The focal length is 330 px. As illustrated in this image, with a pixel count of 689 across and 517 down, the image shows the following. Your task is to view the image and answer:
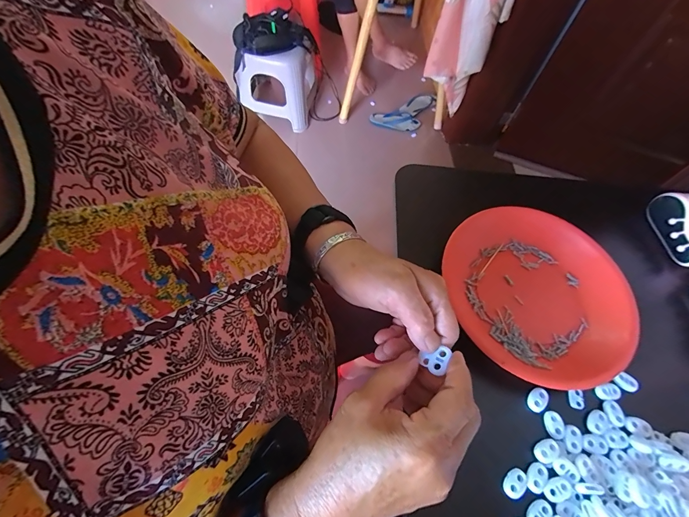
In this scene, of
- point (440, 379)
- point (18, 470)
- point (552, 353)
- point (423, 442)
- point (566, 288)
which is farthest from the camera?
point (566, 288)

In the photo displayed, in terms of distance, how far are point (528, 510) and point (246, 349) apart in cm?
26.2

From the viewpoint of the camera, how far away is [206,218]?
0.206 metres

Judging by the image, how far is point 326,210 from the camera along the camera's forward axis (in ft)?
0.981

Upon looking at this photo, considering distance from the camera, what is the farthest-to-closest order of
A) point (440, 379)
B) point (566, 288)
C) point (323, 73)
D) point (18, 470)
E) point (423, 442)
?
1. point (323, 73)
2. point (566, 288)
3. point (440, 379)
4. point (423, 442)
5. point (18, 470)

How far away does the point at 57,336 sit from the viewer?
0.141 metres

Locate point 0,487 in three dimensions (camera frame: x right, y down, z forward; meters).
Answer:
(-0.129, 0.086, 0.124)

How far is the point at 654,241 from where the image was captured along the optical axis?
0.421 meters

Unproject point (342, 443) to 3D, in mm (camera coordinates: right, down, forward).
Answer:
(-1, 115, 205)

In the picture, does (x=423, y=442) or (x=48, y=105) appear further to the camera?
(x=423, y=442)

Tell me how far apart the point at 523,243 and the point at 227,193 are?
0.335m

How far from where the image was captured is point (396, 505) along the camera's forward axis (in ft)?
0.649

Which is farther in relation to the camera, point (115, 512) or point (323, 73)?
point (323, 73)

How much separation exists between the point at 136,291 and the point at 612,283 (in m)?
0.437

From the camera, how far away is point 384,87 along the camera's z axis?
6.263ft

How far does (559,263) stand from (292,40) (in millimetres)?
1301

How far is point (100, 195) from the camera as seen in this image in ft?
0.536

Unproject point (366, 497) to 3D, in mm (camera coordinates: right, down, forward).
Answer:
(13, 138, 192)

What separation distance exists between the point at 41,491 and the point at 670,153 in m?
1.938

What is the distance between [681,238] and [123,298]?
55.6 centimetres

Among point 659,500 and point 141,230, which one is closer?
point 141,230

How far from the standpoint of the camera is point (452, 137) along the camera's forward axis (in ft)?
5.407

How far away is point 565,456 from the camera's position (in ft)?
0.936
